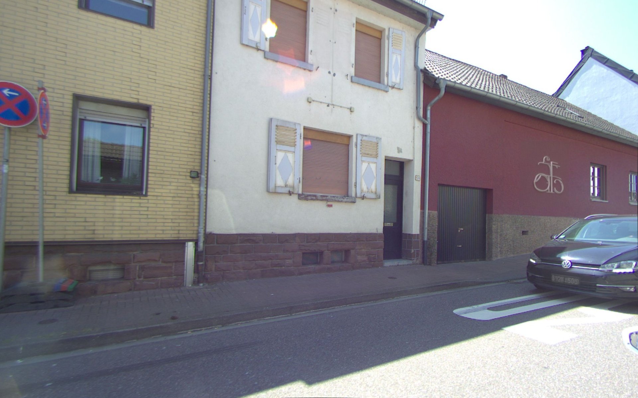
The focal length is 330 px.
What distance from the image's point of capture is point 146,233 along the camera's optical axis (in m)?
5.42

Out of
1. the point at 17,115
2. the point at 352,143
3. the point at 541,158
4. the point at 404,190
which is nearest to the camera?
the point at 17,115

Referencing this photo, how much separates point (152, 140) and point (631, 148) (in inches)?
803

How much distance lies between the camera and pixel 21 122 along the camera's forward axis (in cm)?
457

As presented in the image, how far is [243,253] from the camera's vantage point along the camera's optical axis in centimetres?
624

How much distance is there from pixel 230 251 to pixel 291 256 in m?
1.25

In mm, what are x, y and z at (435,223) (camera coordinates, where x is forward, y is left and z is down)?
(8898, -3097, 564)

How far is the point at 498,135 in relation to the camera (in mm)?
10413

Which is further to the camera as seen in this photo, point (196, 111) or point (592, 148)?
point (592, 148)

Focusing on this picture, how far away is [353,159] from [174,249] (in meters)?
4.22

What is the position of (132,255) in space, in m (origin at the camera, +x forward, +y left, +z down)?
(5.38, 3.11, 0.85)

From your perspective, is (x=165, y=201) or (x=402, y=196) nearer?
(x=165, y=201)

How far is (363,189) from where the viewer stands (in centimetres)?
772

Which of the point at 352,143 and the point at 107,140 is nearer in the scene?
the point at 352,143

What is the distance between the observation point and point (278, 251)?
21.7ft

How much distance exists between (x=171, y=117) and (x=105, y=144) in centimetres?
478

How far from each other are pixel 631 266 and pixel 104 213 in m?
8.57

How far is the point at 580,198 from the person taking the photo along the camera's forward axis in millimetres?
13179

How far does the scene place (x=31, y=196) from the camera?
15.4ft

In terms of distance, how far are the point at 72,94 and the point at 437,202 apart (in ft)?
27.5

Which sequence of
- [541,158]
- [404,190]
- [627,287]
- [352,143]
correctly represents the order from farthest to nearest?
[541,158] → [404,190] → [352,143] → [627,287]

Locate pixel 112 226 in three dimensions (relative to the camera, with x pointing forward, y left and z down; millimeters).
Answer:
(5154, 3291, 372)

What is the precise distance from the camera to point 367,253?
25.4 feet
